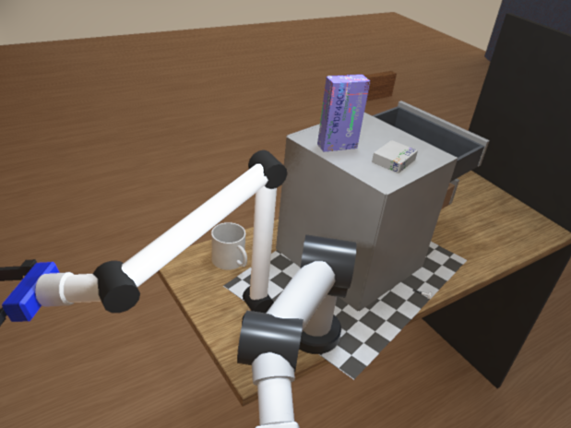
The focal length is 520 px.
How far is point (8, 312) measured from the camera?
0.737 m

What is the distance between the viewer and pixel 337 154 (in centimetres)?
121.7

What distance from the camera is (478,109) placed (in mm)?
1851

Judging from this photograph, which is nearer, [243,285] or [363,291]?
[363,291]

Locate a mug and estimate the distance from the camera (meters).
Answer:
[228, 251], 1.348 meters

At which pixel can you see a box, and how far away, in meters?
(342, 112), 1.174 meters

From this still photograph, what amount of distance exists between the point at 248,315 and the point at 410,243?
22.33 inches

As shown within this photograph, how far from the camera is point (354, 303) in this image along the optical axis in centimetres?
129.6

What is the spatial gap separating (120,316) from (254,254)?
1403 millimetres

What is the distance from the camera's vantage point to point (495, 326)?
2.031 metres

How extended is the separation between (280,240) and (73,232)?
1651 millimetres

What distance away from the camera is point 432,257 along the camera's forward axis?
149.8cm

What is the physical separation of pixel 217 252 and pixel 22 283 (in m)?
0.627

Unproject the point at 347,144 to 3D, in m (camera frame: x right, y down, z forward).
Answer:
(0.146, -0.164, 1.231)

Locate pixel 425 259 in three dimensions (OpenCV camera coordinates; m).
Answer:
(0.405, 0.132, 1.489)

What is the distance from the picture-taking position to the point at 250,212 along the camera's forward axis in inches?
116.95

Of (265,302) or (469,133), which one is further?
(469,133)

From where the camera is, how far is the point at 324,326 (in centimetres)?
115.9

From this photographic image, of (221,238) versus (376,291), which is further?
(221,238)
